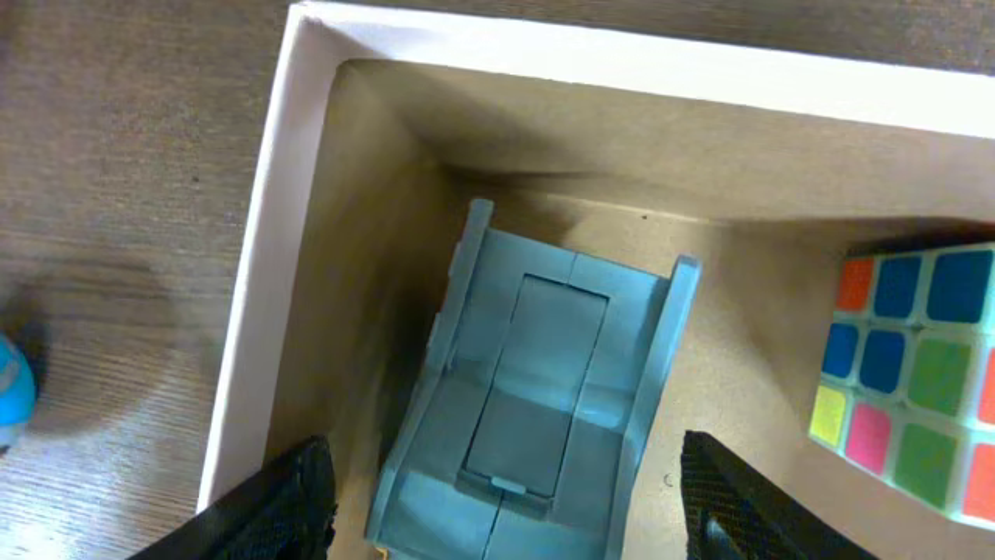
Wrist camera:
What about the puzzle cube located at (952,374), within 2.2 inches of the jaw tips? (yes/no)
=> no
